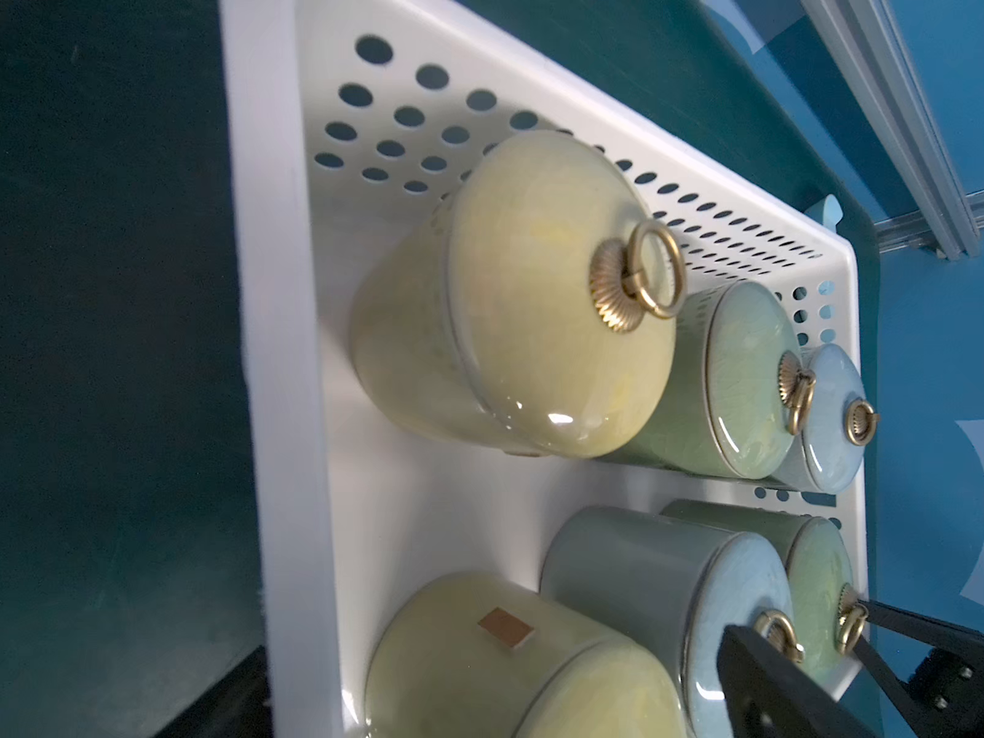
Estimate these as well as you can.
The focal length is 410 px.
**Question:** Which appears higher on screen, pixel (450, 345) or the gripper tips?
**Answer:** Pixel (450, 345).

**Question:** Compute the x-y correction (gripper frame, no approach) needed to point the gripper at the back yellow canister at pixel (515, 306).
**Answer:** Left by 0.2 centimetres; up by 6.2 centimetres.

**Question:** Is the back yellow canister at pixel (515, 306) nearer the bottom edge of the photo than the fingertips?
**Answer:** No.

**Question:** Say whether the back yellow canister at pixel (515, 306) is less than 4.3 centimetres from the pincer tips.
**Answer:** No.

